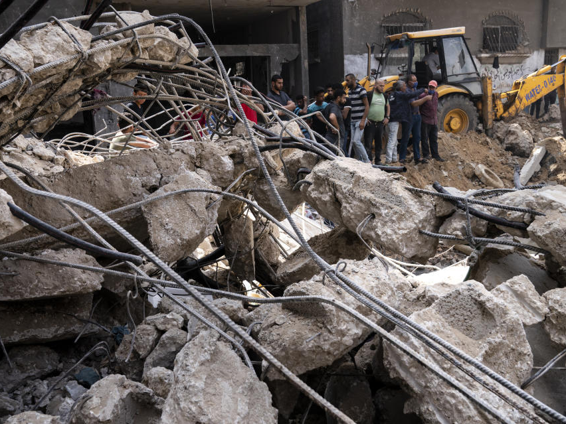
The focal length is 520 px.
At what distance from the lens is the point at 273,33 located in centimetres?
1274

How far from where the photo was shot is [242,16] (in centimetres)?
1280

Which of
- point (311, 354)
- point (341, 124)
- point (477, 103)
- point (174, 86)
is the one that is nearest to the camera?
point (311, 354)

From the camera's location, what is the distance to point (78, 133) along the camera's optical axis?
589 centimetres

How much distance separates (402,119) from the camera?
29.9ft

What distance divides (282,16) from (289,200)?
9.23 meters

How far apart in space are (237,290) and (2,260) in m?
2.17

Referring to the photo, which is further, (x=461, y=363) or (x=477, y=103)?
(x=477, y=103)

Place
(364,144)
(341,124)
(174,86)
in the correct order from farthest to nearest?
1. (364,144)
2. (341,124)
3. (174,86)

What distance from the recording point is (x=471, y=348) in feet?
7.18

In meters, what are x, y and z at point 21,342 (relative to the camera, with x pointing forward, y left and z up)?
(2.80, 1.40, -0.70)

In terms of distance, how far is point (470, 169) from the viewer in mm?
9961

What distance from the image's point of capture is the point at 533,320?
236 centimetres

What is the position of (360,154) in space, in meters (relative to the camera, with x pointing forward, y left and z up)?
(8.69, -1.31, 0.97)

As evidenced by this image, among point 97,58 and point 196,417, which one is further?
point 97,58

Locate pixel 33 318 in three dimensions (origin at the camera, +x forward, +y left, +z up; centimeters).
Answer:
(284, 135, -58)

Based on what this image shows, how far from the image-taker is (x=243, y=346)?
2521mm

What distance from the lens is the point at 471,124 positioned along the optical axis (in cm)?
1172

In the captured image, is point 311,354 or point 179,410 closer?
point 179,410

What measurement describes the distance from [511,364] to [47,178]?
2.65m

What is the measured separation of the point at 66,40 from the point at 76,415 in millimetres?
1784

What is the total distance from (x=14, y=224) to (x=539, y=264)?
9.08 ft

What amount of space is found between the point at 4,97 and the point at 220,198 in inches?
48.1
